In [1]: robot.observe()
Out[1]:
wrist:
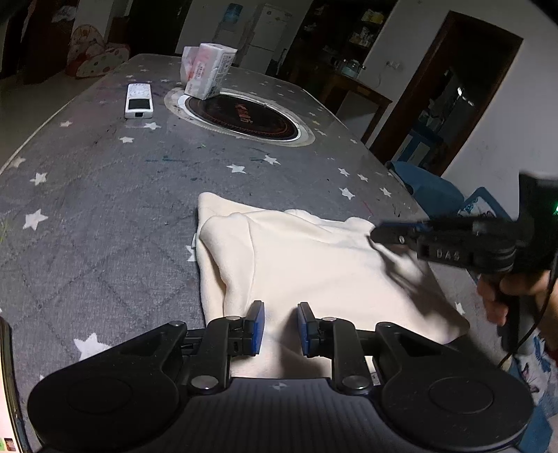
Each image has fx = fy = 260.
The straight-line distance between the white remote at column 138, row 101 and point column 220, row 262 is 13.5 inches.
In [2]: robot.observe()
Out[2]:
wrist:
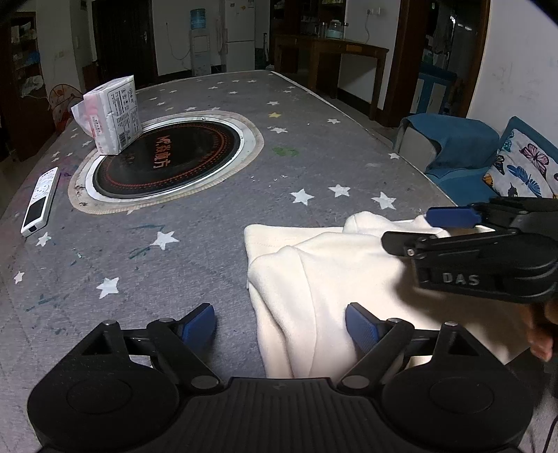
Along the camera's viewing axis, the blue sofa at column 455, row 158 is 35.5 inches out.
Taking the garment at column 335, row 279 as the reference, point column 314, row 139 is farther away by 7.7 inches.
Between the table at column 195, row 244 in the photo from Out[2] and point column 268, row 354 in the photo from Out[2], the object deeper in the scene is the table at column 195, row 244 in the photo from Out[2].
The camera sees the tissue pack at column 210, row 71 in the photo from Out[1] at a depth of 16.1 inches.
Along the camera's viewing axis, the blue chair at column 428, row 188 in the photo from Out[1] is 45.9 inches out.
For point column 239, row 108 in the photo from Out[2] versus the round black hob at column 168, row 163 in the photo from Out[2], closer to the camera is the round black hob at column 168, row 163 in the photo from Out[2].
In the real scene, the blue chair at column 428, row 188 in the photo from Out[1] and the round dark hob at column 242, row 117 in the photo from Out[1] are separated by 43.7 inches, point to point.
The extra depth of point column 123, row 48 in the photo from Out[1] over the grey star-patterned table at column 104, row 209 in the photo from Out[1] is 70.0 inches.
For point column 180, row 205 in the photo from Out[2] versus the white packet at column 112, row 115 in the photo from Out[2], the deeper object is the white packet at column 112, row 115 in the photo from Out[2].
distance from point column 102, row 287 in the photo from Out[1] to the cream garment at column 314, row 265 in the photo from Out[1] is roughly 6.2 inches
